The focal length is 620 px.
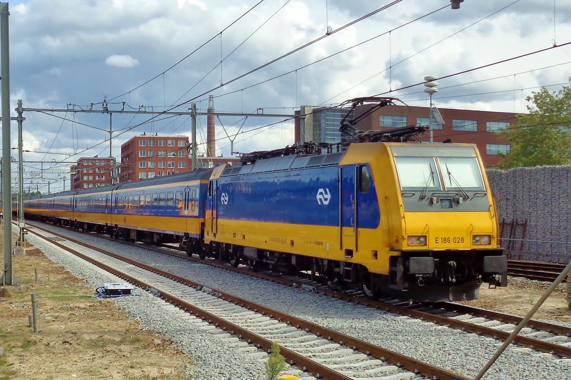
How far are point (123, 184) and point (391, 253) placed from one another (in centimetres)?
2878

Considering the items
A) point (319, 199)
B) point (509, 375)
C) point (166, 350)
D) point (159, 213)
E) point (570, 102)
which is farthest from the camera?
point (570, 102)

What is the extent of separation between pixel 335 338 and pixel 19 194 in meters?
34.0

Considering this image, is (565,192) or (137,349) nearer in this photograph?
(137,349)

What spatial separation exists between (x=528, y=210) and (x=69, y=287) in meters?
14.8

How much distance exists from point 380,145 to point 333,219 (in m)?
2.28

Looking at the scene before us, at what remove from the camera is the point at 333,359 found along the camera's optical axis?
8023 millimetres

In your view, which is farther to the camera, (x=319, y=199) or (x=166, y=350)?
(x=319, y=199)

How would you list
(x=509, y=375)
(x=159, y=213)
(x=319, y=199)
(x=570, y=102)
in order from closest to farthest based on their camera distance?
(x=509, y=375) → (x=319, y=199) → (x=159, y=213) → (x=570, y=102)

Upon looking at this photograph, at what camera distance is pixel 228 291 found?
586 inches

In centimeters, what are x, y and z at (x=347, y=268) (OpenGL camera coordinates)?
(130, -165, -1297)

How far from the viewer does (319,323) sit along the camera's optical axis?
10.6 metres

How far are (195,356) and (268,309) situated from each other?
330cm

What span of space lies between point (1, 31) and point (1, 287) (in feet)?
21.1

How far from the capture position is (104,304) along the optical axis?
12930 millimetres

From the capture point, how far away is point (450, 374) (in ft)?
22.1

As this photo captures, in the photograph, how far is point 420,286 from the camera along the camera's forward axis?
11.6 metres

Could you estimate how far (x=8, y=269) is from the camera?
51.4ft

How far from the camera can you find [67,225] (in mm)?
59438

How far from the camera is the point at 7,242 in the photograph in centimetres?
1524

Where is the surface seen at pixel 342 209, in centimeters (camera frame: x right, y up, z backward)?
(120, -41, -1312)

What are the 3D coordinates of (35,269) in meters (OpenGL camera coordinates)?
(-6.95, -2.20, -17.25)

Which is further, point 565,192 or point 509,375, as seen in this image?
point 565,192
